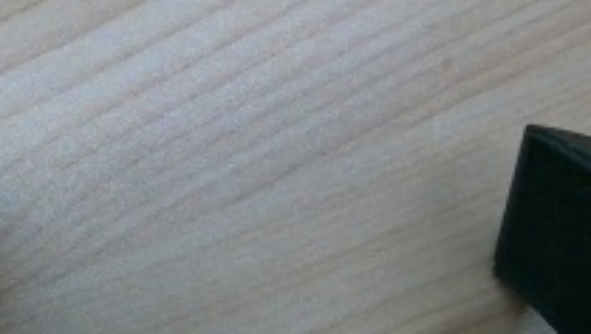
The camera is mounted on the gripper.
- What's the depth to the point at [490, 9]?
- 13.2 centimetres
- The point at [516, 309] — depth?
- 10.9 centimetres
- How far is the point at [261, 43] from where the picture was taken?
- 11.9 centimetres
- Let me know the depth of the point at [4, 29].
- 10.9 centimetres
